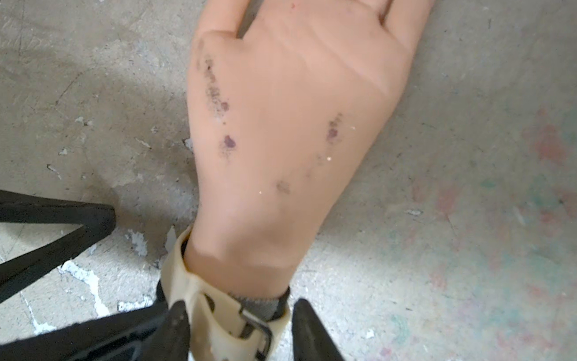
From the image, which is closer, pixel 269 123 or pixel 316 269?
pixel 269 123

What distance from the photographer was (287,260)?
0.12m

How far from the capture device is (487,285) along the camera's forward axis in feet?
0.53

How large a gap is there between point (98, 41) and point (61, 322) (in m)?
0.15

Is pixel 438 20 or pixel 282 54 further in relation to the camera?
pixel 438 20

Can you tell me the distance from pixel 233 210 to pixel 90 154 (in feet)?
0.34

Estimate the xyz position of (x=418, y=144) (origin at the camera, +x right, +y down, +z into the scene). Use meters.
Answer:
(0.060, -0.017, 0.153)

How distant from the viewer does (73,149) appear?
151mm

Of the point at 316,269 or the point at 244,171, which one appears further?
the point at 316,269

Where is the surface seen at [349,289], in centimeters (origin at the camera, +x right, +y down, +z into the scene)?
(2.8, 4.9, 16.1)

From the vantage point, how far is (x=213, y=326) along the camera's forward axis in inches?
4.03

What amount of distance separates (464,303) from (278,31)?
0.475 feet

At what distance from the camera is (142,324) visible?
0.10 m

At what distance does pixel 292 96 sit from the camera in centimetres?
11.1

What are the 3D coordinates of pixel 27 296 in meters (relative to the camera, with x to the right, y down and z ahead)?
(-0.157, 0.065, 0.161)

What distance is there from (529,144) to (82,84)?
0.741 feet

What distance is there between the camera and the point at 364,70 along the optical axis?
113 millimetres

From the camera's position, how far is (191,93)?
0.11 m

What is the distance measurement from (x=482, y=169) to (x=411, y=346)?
8.5cm

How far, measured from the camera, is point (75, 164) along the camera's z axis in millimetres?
152

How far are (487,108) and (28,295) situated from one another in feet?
0.86
